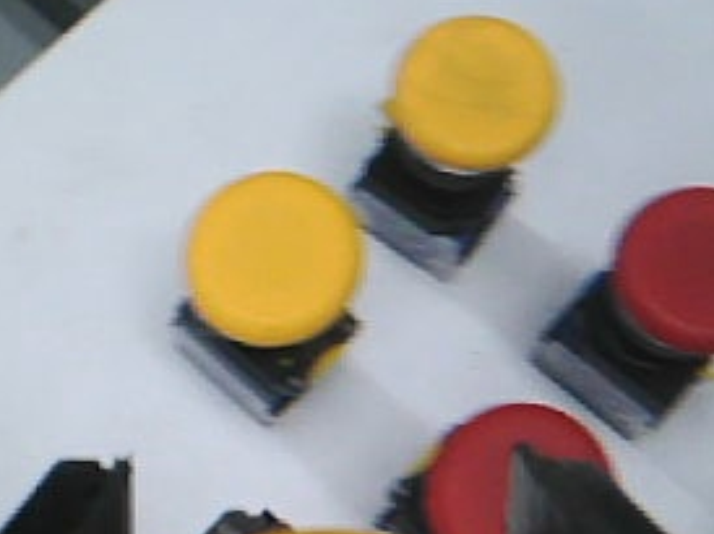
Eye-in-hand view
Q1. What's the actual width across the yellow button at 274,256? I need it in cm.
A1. 3.6 centimetres

